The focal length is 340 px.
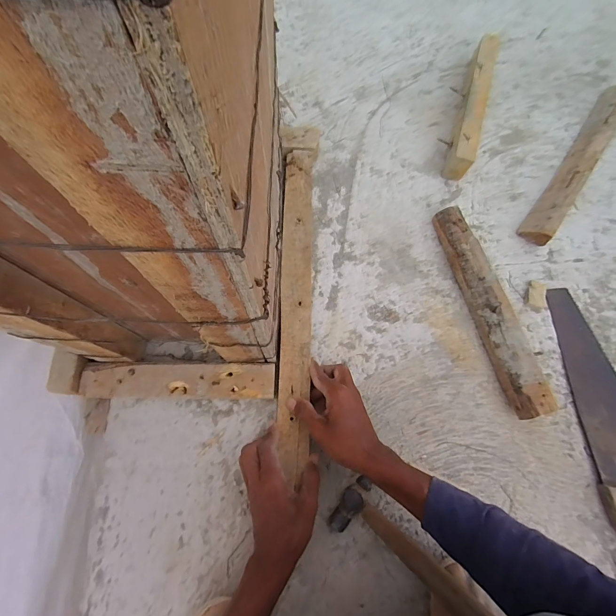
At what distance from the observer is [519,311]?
0.59 meters

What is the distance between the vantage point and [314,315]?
22.52 inches

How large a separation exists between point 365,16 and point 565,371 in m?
0.86

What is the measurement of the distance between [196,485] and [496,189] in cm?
74.5

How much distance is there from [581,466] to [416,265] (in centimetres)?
39.6

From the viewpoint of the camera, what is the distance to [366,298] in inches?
23.14

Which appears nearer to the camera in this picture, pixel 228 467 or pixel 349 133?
pixel 228 467

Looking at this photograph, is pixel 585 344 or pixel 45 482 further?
pixel 585 344

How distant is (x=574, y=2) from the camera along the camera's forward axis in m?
0.81

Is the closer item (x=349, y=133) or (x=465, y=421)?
(x=465, y=421)

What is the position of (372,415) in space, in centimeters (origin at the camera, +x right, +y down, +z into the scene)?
(10.0, 16.7, 52.7)

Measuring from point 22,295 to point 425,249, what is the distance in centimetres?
57.6

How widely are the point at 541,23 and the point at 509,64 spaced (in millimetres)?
139

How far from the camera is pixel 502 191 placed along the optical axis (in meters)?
0.67

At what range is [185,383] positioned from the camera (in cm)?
49.0

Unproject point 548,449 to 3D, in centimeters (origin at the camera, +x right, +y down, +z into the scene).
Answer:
(36.9, 21.7, 52.1)

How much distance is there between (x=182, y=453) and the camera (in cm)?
49.4

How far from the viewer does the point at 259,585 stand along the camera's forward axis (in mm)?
368

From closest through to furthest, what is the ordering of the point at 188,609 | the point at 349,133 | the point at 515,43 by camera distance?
the point at 188,609
the point at 349,133
the point at 515,43

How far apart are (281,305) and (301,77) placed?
1.740ft

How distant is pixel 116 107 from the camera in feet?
0.33

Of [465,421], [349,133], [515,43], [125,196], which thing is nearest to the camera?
[125,196]

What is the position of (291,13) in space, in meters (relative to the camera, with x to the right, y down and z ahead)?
(-0.039, -0.686, 0.792)
